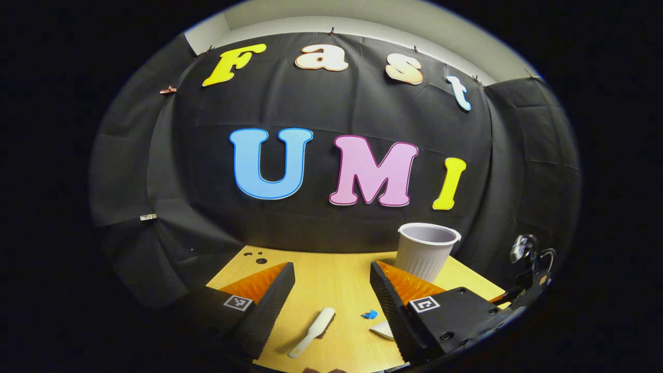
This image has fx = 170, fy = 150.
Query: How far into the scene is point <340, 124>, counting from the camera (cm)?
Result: 60.7 cm
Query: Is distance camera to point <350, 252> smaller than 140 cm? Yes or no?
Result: yes
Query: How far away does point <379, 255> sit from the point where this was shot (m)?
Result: 0.770 m
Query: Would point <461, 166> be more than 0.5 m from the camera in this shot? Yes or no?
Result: yes
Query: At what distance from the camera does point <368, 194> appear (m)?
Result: 0.667 m
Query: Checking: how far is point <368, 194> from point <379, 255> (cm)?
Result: 39.5 cm
